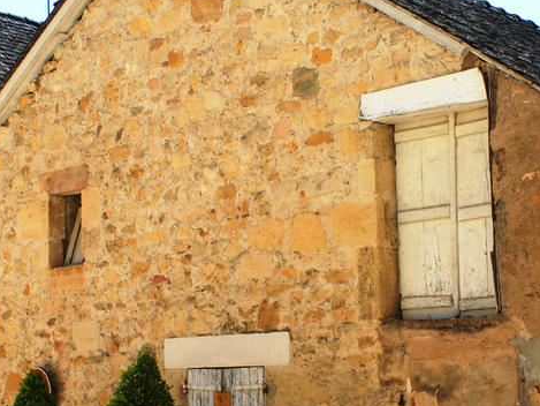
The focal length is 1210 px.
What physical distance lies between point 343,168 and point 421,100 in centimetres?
76

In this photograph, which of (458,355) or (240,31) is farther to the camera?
(240,31)

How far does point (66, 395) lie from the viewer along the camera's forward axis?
9784mm

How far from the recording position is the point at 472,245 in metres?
7.85

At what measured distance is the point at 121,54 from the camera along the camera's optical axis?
9853 millimetres

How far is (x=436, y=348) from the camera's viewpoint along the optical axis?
7.66 meters

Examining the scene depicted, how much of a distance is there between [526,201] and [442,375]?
121cm

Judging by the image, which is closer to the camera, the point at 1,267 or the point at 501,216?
the point at 501,216

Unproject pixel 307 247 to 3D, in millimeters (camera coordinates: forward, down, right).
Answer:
(8417, 308, 264)

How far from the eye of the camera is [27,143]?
34.3ft

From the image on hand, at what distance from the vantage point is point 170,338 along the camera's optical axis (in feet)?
30.0

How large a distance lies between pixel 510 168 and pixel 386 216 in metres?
1.01

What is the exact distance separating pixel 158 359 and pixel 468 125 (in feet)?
9.98

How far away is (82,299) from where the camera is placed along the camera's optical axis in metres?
9.80

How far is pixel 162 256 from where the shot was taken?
30.5 ft

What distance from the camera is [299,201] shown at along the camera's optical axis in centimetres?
850

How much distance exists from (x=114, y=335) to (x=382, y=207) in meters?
2.63

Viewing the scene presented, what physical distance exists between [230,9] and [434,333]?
2.98 meters

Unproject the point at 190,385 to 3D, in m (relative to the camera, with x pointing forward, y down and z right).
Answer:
(9.00, 1.36, -0.59)

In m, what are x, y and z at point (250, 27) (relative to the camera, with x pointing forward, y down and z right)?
(8.94, -1.28, -0.14)

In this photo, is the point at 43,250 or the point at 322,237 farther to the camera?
the point at 43,250
